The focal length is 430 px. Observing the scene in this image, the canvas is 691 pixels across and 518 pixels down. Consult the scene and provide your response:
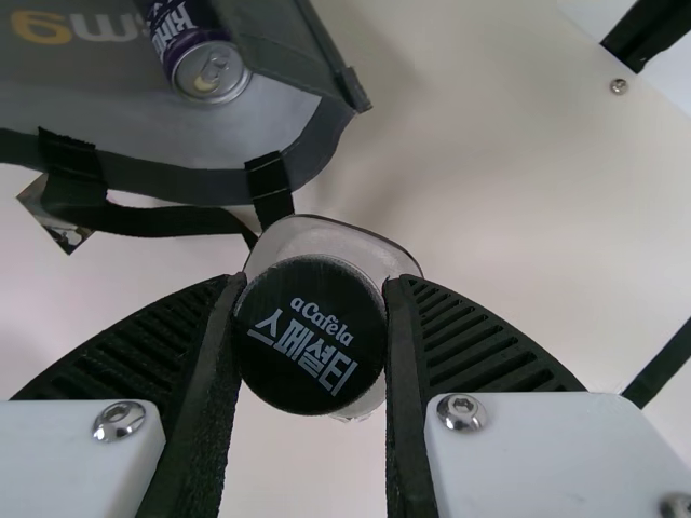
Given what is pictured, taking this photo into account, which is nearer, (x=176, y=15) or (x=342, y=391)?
(x=342, y=391)

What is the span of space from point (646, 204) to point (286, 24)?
0.303 metres

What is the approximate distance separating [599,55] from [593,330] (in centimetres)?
22.7

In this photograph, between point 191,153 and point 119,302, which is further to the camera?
point 119,302

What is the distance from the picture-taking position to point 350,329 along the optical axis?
0.100 meters

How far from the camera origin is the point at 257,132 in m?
0.295

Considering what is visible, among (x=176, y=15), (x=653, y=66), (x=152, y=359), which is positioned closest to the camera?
(x=152, y=359)

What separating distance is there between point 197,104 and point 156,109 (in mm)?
29

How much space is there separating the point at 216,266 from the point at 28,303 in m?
0.155

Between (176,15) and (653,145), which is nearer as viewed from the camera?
(176,15)

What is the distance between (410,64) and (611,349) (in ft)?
0.911

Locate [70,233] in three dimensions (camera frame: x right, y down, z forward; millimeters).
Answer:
(-225, -20, 343)

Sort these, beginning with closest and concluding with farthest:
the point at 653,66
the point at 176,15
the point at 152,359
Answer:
1. the point at 152,359
2. the point at 176,15
3. the point at 653,66

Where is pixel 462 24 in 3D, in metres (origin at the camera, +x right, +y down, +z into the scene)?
(0.099, -0.199, 0.357)

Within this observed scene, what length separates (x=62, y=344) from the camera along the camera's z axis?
33.1cm

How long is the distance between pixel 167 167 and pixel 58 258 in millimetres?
156

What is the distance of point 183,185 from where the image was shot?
263mm

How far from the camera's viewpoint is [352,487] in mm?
314

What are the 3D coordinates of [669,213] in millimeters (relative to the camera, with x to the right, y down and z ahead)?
(257, -36, 333)

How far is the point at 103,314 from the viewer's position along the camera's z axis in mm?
333

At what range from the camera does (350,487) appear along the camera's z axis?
12.38 inches

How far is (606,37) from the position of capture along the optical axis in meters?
0.342

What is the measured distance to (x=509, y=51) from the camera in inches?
13.88
